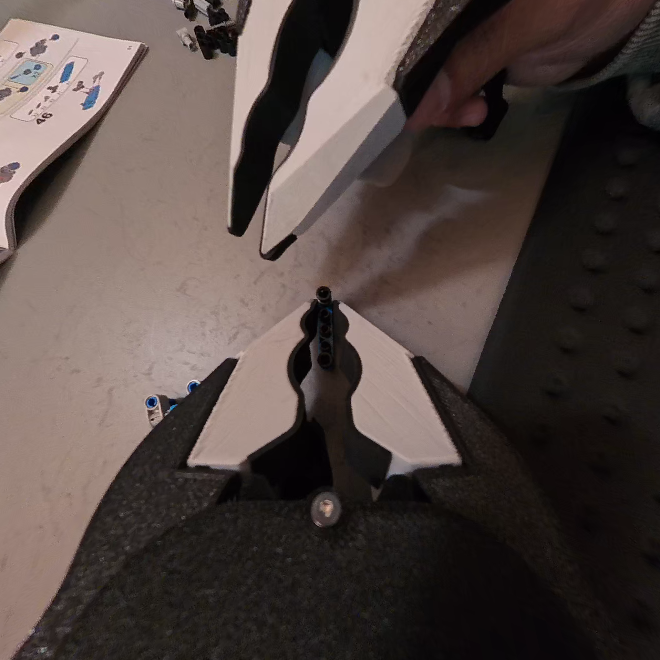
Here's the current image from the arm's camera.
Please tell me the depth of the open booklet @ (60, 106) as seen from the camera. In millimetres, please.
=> About 198 mm.
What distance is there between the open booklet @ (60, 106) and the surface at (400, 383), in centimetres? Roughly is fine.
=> About 30 cm.
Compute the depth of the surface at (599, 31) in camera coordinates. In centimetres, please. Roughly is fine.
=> I'd say 11 cm.
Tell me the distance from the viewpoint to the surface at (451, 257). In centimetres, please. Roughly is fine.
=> It's 16 cm away.
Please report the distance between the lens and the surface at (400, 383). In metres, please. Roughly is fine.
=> 0.08 m or so.
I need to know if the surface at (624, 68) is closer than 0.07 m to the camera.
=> no
